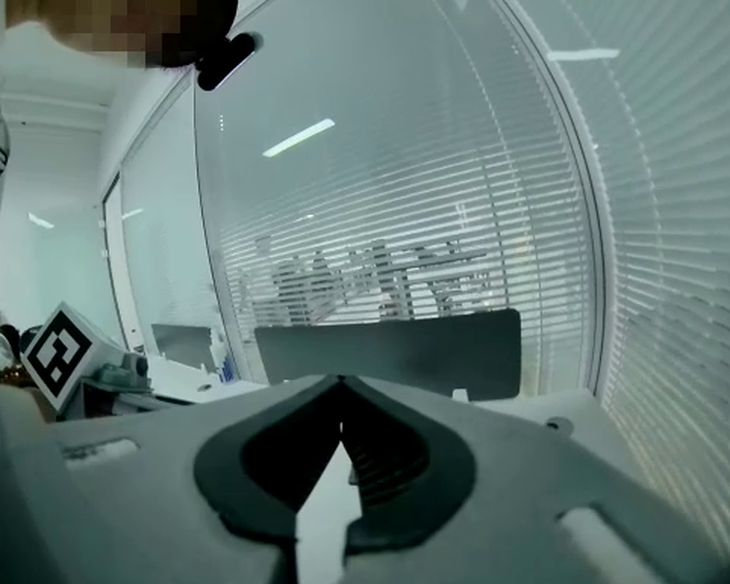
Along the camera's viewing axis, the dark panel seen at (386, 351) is 23.7 inches out.
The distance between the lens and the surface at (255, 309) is 30.5 inches.
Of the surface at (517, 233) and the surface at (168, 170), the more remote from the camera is the surface at (168, 170).
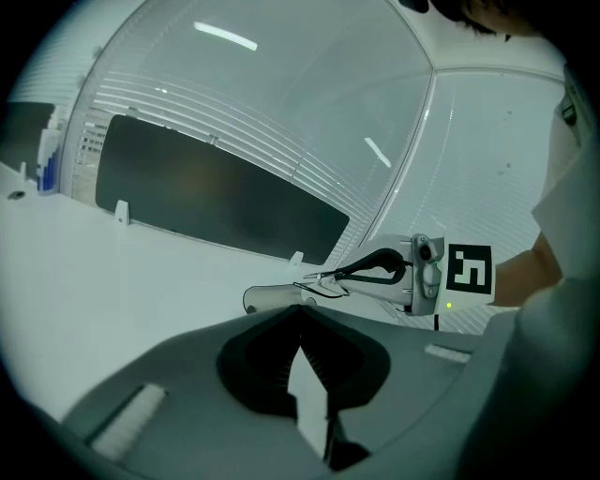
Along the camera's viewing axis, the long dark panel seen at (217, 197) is 12.0 inches out.
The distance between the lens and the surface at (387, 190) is 22.9 inches.
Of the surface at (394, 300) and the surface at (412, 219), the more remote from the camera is the surface at (412, 219).
